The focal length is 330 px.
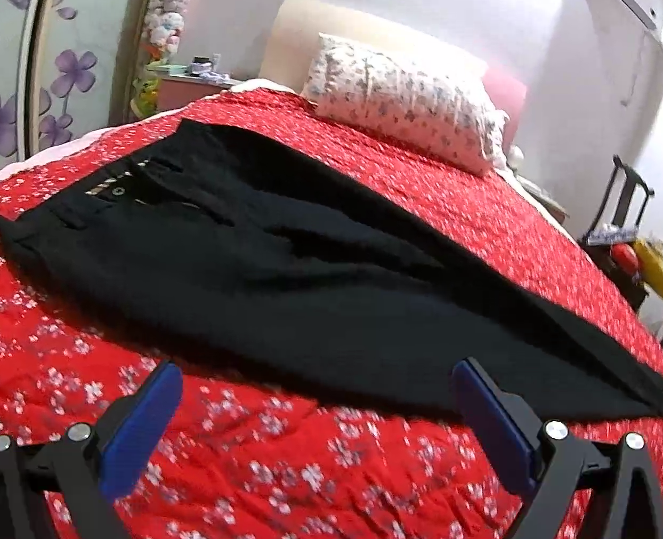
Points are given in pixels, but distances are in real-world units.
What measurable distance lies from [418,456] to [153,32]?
2.091 metres

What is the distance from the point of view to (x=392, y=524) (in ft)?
0.433

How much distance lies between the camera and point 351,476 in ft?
0.492

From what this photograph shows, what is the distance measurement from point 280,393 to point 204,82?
1.616 m

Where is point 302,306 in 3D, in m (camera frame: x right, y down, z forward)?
(-0.024, 0.030, 0.266)

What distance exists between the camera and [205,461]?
135 millimetres

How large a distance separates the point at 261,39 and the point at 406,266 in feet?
5.867

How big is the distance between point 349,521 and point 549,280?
1.988 ft

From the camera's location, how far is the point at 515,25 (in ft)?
4.444

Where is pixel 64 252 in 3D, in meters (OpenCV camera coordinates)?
(-0.212, -0.014, 0.197)

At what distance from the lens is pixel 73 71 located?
3.393ft

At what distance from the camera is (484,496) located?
151mm

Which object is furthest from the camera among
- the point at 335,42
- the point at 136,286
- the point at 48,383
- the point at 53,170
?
the point at 335,42

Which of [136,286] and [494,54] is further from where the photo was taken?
[494,54]

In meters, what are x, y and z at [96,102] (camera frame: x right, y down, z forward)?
(-1.320, -0.958, 1.327)

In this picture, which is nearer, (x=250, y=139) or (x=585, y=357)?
(x=585, y=357)

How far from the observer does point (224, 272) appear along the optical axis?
10.39 inches

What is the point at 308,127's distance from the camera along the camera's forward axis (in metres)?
0.945

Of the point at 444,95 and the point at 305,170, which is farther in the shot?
the point at 444,95

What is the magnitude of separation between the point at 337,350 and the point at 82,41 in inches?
74.19

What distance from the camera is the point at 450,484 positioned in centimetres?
15.5

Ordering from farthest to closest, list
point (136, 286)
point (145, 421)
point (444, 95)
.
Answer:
point (444, 95) → point (136, 286) → point (145, 421)

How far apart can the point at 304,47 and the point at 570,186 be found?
6.405 ft
